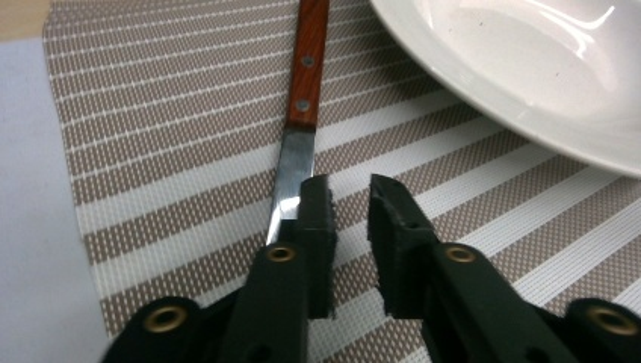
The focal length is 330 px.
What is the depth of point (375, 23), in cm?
18.7
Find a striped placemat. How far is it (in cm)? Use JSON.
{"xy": [170, 68], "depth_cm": 14.7}
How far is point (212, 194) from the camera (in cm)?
12.0
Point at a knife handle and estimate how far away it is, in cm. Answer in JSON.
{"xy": [306, 86], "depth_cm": 14.4}
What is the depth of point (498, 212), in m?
0.14
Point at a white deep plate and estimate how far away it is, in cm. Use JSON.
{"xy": [537, 59], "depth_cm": 18.2}
